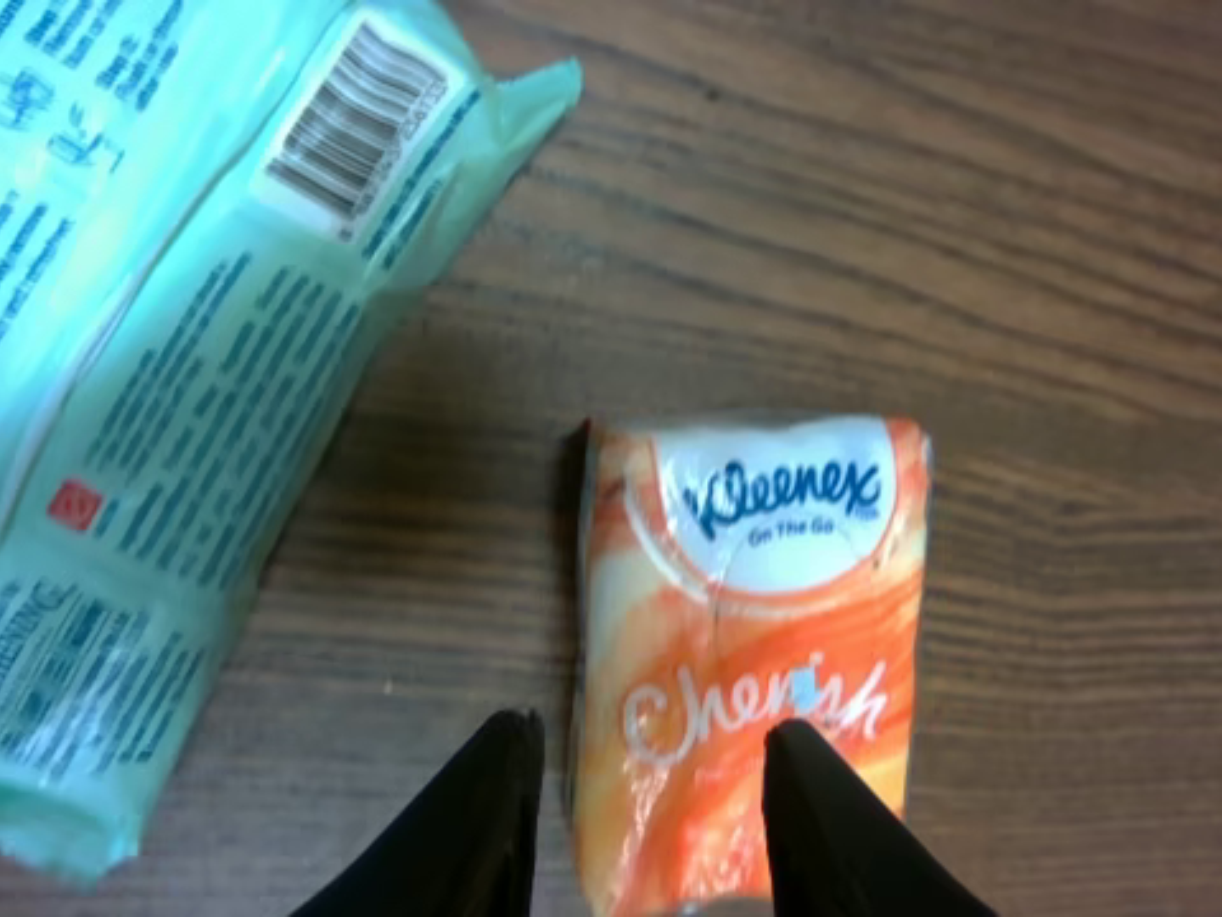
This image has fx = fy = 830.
A ruler laid along the barcode would read about 23 mm.
To grasp the barcode, the gripper must open about 13 mm.
Seen from the camera, the orange packet at (754, 533) lies at a depth of 117 mm.
The segment joining the barcode at (380, 87) and the teal plastic packet at (176, 182) has a length of 27 mm.
